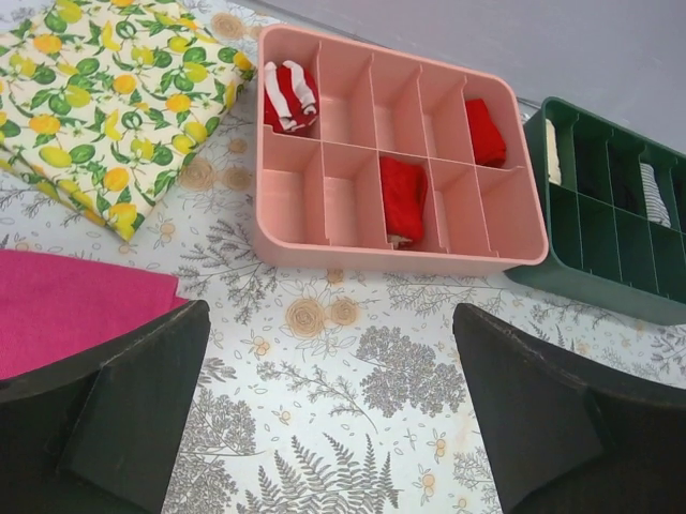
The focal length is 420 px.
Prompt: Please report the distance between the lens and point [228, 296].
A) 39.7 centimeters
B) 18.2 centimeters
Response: A

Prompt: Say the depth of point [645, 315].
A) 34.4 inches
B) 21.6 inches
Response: B

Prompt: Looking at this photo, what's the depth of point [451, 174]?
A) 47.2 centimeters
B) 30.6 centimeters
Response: A

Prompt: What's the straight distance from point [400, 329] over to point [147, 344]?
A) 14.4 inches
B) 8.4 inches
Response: A

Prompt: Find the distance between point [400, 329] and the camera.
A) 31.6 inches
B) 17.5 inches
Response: B

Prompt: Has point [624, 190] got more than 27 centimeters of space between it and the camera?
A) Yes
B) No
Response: A

